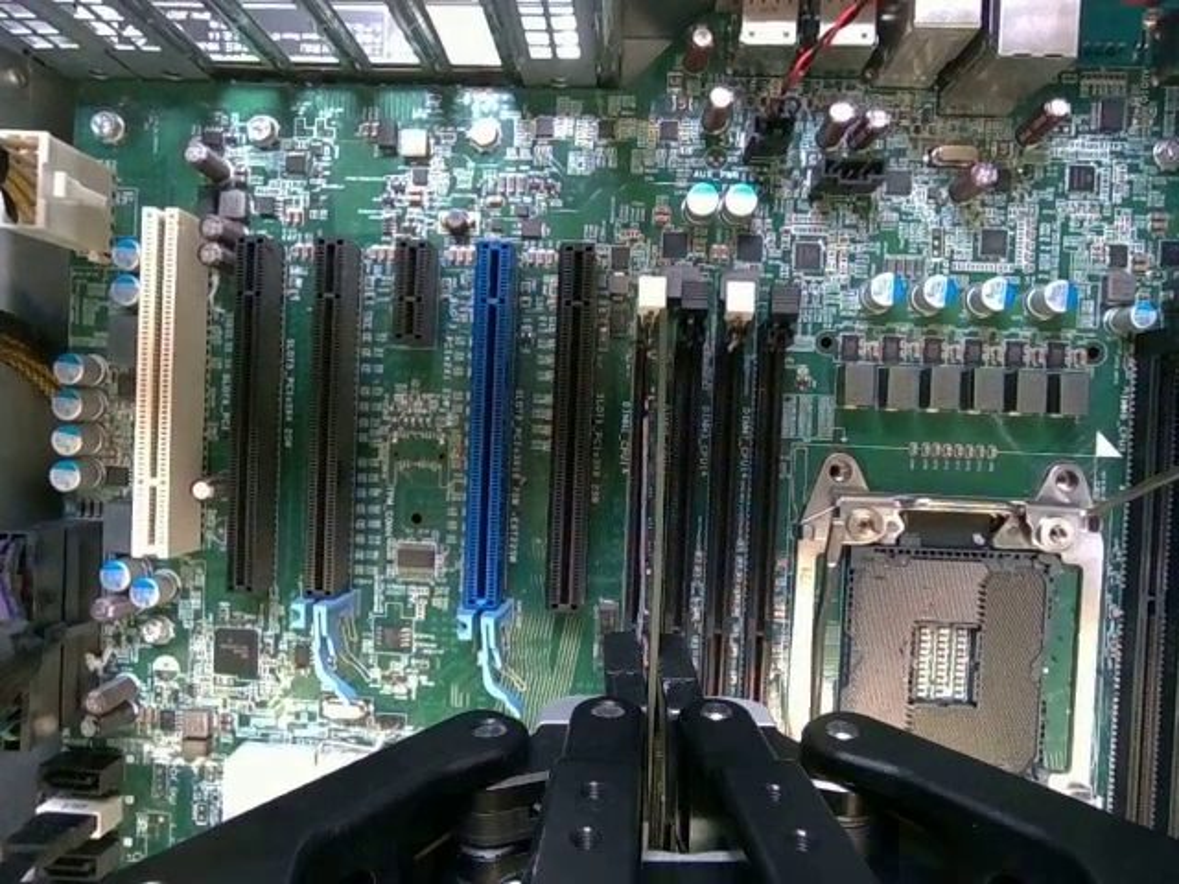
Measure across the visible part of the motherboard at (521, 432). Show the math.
Physical size ≈ 26.9 cm
Edge pixels: (86, 457), (1134, 398)
Size in the image = √((1134 - 86)² + (457 - 398)²) = 1050 px
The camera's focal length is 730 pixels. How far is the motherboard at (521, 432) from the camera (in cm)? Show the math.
Distance = focal length × physical size / size in the image = 730 × 26.9 / 1050 = 18.7 cm
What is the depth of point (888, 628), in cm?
18.0
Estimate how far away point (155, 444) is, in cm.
17.6
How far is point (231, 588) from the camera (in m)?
0.181
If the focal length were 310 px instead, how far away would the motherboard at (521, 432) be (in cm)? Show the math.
Distance = focal length × physical size / size in the image = 310 × 26.9 / 1050 = 7.9 cm
